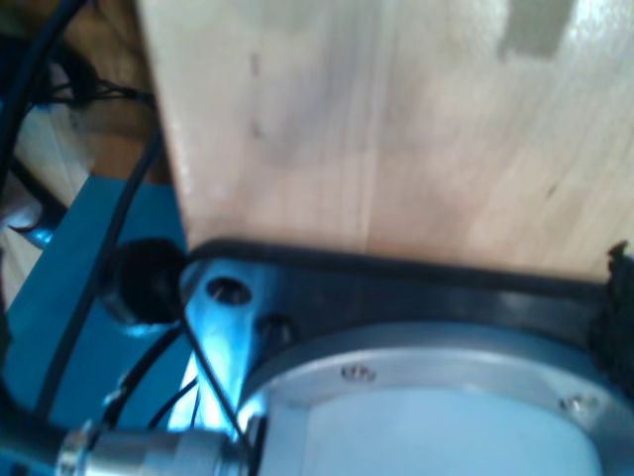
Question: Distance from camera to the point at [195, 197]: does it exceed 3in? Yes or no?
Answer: Yes.

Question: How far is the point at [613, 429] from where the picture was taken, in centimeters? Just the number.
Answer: 15.8

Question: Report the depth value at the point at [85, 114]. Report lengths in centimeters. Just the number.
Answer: 122.7

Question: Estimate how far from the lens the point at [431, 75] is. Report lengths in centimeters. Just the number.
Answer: 10.8

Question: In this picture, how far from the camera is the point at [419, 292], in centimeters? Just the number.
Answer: 14.2

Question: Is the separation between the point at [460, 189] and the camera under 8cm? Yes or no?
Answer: No.

